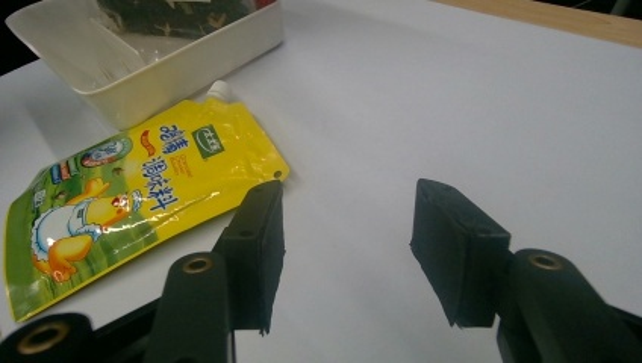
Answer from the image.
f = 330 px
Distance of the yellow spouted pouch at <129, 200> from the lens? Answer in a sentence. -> From the viewpoint of this photo, the yellow spouted pouch at <129, 200> is 0.233 meters away.
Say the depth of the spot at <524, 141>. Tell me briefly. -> The depth of the spot at <524, 141> is 0.242 meters.
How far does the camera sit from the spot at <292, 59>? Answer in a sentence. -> The estimated depth of the spot at <292, 59> from the camera is 0.356 meters.
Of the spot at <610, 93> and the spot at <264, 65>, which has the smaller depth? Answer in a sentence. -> Measured from the camera, the closer of the spot at <610, 93> and the spot at <264, 65> is the spot at <610, 93>.
